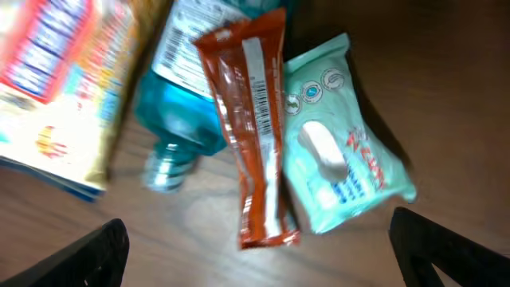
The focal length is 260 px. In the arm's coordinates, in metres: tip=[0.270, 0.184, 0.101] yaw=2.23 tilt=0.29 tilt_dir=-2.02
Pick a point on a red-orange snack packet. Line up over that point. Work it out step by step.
Red-orange snack packet: at (240, 49)
Going straight down, the gripper lands at: (268, 177)
Error right in the image ≈ -0.014 m
Error up in the image ≈ 0.075 m
Image right, in the arm's axes = (cos(yaw), sin(yaw)) = (cos(2.23), sin(2.23)) = (-0.612, 0.790)
Image up, in the arm's axes = (-sin(yaw), cos(yaw)) = (-0.790, -0.612)
Move = error right × image right + error up × image up = -0.014 × (-0.612, 0.790) + 0.075 × (-0.790, -0.612) = (-0.051, -0.057) m
Target = tip + move = (0.270, 0.184) + (-0.051, -0.057) = (0.219, 0.127) m
Distance to move = √((-0.051)² + (-0.057)²) = 0.076 m
Lined up already (within 0.02 m)? 0.076 ≥ 0.02, so no
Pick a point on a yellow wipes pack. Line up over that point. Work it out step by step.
Yellow wipes pack: at (73, 40)
Going straight down, the gripper lands at: (268, 177)
Error right in the image ≈ -0.126 m
Error up in the image ≈ 0.087 m
Image right, in the arm's axes = (cos(yaw), sin(yaw)) = (cos(2.23), sin(2.23)) = (-0.612, 0.790)
Image up, in the arm's axes = (-sin(yaw), cos(yaw)) = (-0.790, -0.612)
Move = error right × image right + error up × image up = -0.126 × (-0.612, 0.790) + 0.087 × (-0.790, -0.612) = (0.008, -0.153) m
Target = tip + move = (0.270, 0.184) + (0.008, -0.153) = (0.278, 0.031) m
Distance to move = √(0.008² + (-0.153)²) = 0.153 m
Lined up already (within 0.02 m)? 0.153 ≥ 0.02, so no
